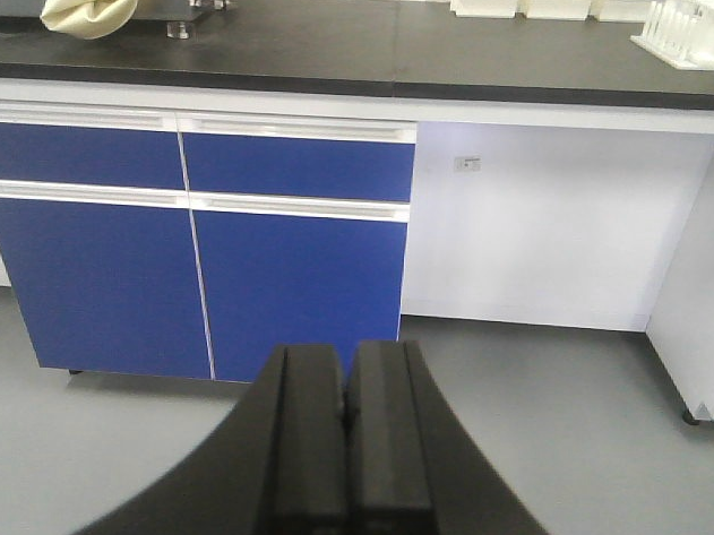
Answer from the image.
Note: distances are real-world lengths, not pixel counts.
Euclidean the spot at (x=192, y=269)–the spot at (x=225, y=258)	7 centimetres
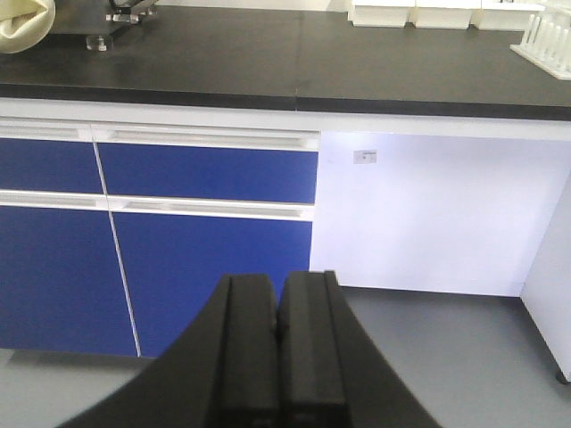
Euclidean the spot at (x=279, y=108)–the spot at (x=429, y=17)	63 centimetres
